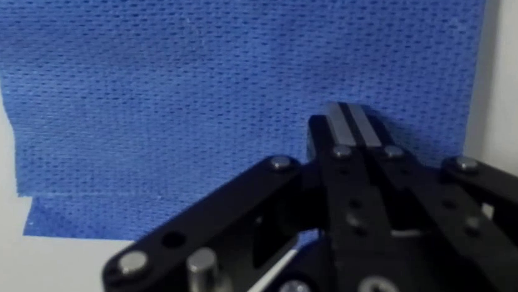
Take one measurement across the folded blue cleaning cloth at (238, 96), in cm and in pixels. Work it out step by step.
Real size: about 18.5 cm
Opposite edges: (3, 102), (472, 91)
Apparent size = sqrt((472 - 3)^2 + (102 - 91)^2) = 469 px
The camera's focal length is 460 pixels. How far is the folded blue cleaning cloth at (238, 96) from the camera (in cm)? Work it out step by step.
Depth = focal length * real size / apparent size = 460 * 18.5 / 469 = 18.1 cm
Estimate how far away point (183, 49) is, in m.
0.172
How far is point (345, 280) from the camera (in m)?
0.078
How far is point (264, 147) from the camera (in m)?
0.186
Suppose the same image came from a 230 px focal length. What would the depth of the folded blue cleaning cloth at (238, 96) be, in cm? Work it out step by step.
Depth = focal length * real size / apparent size = 230 * 18.5 / 469 = 9.1 cm
